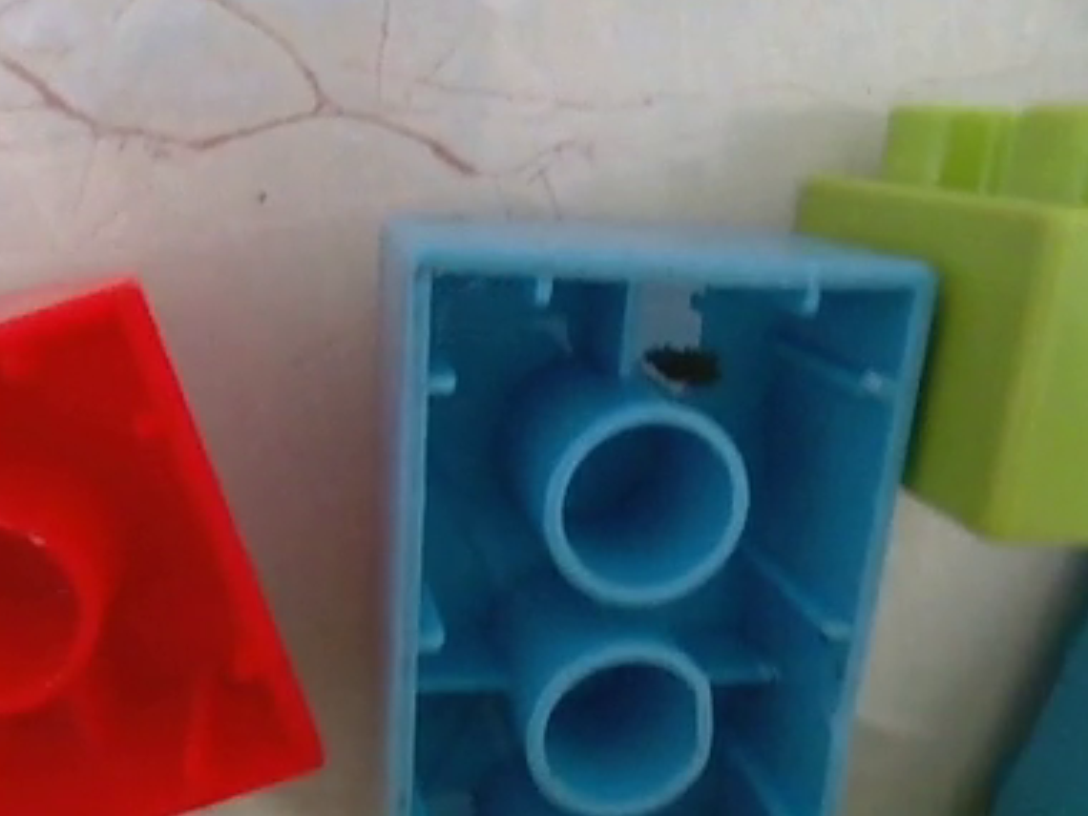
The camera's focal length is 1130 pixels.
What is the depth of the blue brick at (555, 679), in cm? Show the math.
Physical span ≈ 3.0 cm
Edge pixels: (388, 675), (855, 687)
Span in the image = √((855 - 388)² + (687 - 675)²) = 467 px
Depth = focal length × physical span / span in the image = 1130 × 3.0 / 467 = 7.3 cm
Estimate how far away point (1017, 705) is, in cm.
10.7
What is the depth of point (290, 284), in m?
0.08
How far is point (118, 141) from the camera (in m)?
0.08
